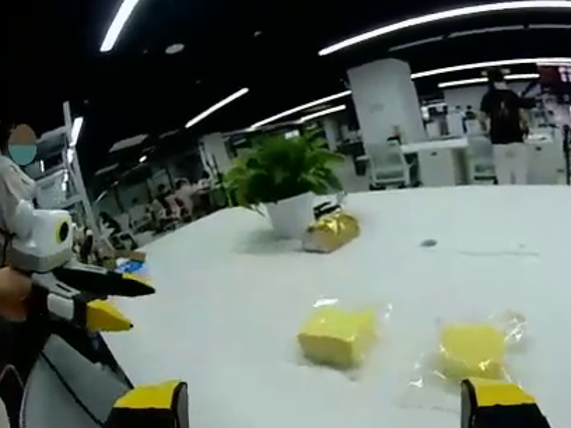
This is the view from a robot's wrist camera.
If the camera faces along -z, as in OpenGL, which would have the smaller z coordinate, the gold packet at pixel column 336, row 228 or the yellow silicone block at pixel column 336, row 337?
Answer:
the gold packet
With one ping from a sonar on the camera, would it pick up the echo off the potted plant at pixel column 283, row 172 after the one off the yellow silicone block at pixel column 336, row 337?
Answer:
yes
